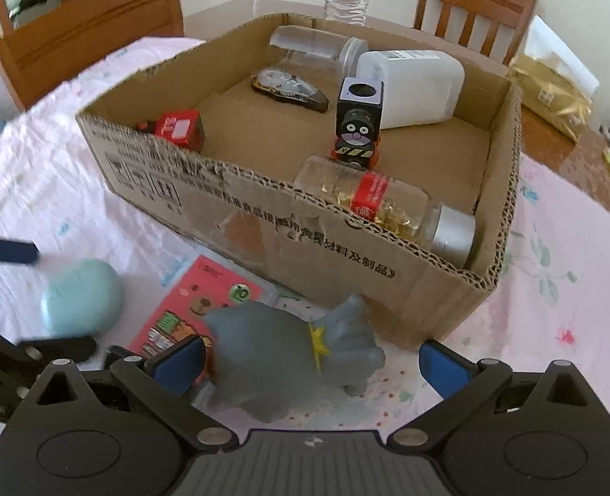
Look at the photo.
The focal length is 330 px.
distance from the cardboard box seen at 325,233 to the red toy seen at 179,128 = 6 in.
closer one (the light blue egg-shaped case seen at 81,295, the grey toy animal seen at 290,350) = The grey toy animal.
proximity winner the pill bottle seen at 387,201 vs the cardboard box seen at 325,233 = The cardboard box.
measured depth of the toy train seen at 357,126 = 7 in.
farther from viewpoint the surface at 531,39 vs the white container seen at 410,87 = The surface at 531,39.
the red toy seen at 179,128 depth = 8 in.
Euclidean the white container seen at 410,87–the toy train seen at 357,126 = 3 in.
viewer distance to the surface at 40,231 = 8 in.
